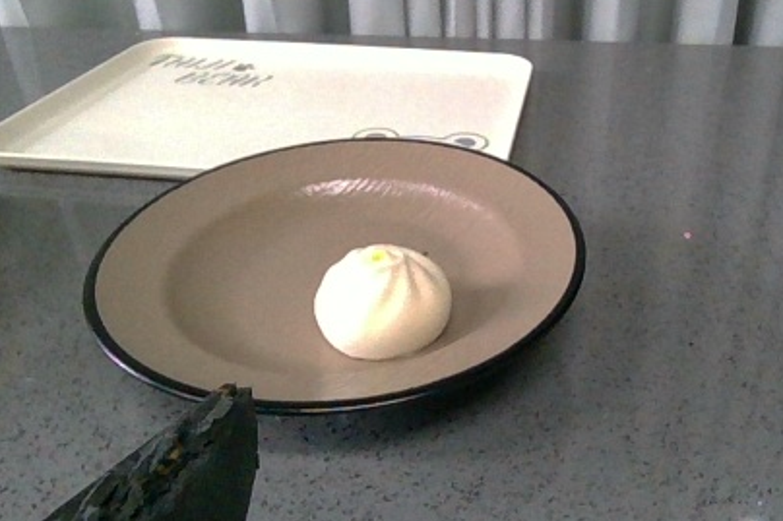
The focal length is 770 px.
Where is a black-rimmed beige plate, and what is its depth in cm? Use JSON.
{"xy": [202, 285], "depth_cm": 36.7}
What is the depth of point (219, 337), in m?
0.34
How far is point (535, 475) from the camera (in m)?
0.30
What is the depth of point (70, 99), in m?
0.62
